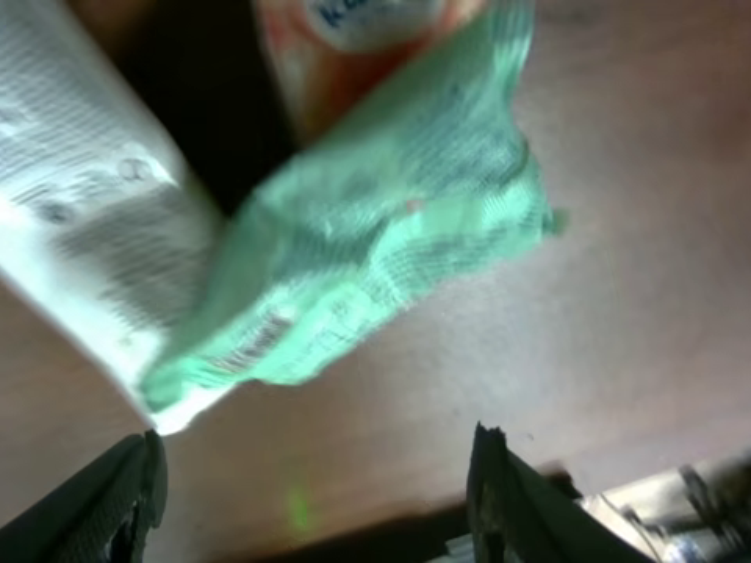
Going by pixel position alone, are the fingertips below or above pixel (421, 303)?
below
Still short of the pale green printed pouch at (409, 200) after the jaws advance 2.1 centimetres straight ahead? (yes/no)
yes
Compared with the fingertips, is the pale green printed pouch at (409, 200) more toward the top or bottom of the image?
top
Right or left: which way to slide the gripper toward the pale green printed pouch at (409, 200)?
right
